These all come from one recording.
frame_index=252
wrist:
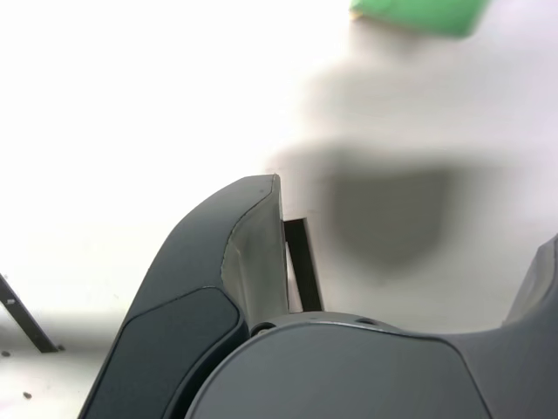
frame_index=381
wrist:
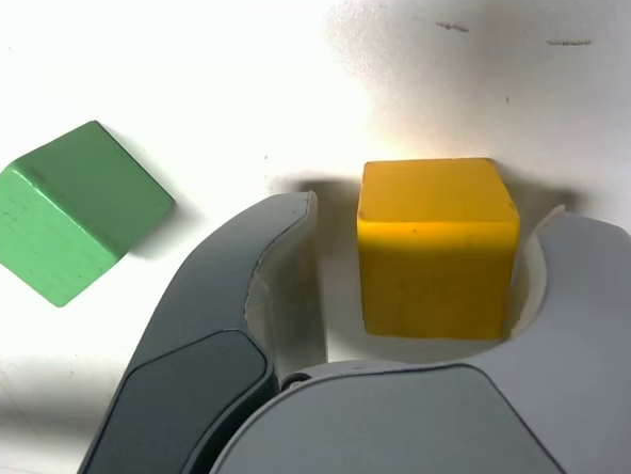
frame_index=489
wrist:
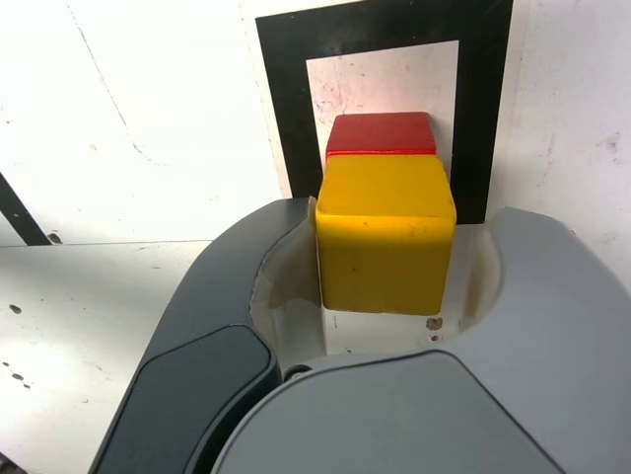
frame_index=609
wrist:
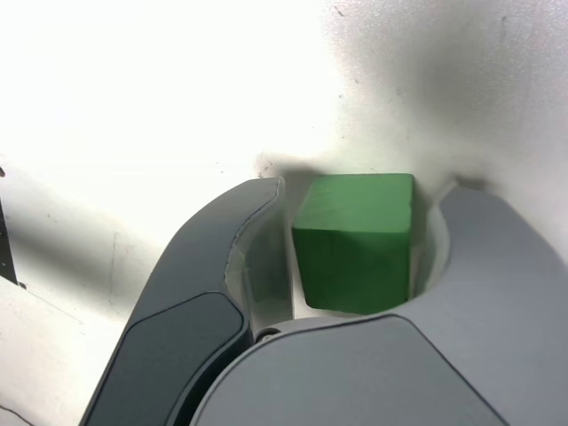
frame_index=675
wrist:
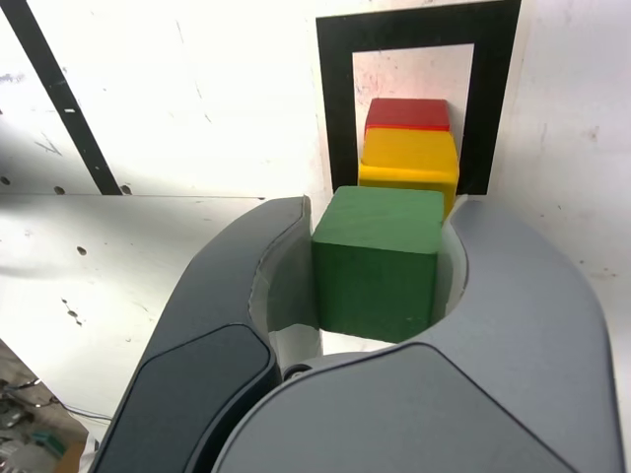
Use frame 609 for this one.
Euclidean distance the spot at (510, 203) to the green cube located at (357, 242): 66 mm.
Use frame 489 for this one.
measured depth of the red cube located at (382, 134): 150 mm.
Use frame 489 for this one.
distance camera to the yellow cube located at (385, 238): 108 mm.
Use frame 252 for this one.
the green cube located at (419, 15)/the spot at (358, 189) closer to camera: The green cube located at (419, 15).
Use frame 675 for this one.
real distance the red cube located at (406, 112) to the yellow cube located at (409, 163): 53 mm.
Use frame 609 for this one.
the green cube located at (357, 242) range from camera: 115 mm.
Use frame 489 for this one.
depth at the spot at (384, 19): 148 mm.
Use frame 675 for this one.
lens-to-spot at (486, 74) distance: 197 mm.
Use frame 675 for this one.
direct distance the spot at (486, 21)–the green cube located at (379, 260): 146 mm.
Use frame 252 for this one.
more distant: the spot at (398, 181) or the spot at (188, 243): The spot at (398, 181).
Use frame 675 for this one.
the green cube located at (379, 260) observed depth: 113 mm.
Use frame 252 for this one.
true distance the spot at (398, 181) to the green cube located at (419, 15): 95 mm.
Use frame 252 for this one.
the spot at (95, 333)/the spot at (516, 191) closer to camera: The spot at (516, 191).
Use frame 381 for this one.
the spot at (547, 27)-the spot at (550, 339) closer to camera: The spot at (550, 339).
